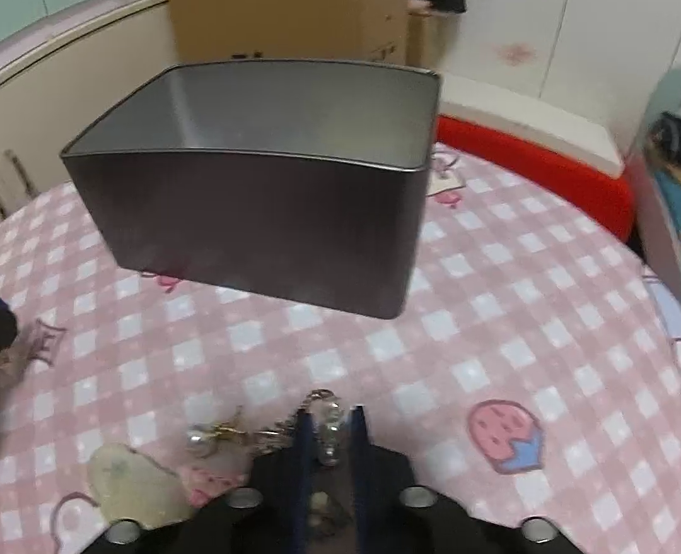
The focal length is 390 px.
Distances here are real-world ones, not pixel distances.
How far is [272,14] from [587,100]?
1086 millimetres

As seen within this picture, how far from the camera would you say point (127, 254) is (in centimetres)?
16.4

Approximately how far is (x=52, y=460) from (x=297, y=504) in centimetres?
11.2

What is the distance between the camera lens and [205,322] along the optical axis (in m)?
0.153

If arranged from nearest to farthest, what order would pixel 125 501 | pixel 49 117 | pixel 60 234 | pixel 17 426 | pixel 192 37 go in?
pixel 125 501
pixel 17 426
pixel 60 234
pixel 49 117
pixel 192 37

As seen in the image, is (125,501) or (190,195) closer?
(125,501)

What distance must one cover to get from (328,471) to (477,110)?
3.725 ft

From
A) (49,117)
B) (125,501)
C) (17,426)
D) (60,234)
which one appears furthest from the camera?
(49,117)

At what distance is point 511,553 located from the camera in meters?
0.058

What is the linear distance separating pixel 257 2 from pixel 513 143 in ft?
2.491

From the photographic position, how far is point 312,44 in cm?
65.3

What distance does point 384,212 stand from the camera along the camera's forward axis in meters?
0.114

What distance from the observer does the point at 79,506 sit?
0.099 meters

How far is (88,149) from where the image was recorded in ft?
0.458

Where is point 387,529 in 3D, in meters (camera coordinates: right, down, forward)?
(0.010, 0.051, 0.067)

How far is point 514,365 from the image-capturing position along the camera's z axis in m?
0.140

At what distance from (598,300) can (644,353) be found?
3.5 centimetres

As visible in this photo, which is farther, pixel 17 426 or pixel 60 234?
pixel 60 234

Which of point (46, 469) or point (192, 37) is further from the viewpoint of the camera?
point (192, 37)

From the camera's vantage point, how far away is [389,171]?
4.05 inches

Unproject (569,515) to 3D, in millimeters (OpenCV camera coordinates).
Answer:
(82, 79, 100)

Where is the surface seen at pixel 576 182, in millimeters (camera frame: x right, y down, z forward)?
(682, -297, 967)

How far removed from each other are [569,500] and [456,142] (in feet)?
3.627
